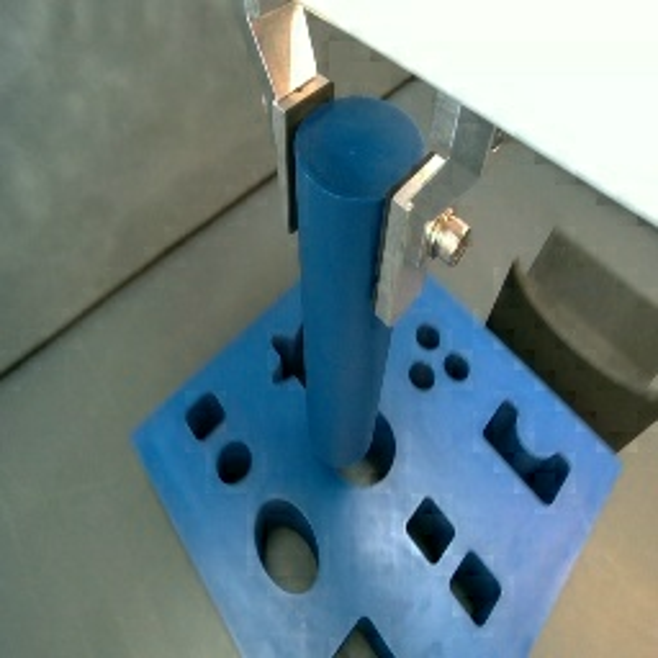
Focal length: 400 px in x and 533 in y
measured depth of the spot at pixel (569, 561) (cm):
23.1
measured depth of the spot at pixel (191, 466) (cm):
25.4
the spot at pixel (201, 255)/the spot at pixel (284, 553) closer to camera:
spot at pixel (284, 553)
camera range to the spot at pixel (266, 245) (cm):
40.6
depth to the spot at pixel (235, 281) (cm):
38.6
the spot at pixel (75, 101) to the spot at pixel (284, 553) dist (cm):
33.2
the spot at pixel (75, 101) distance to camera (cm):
34.6
